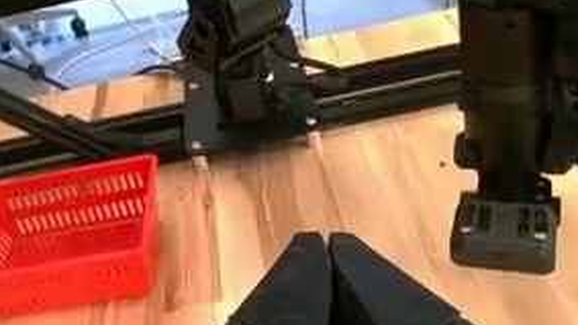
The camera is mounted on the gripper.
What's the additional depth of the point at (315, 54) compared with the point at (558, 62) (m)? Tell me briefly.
0.404 m more distance.
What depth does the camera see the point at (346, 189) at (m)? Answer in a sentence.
I'd say 0.556 m.
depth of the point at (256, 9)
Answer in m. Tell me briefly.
Maybe 0.538 m.
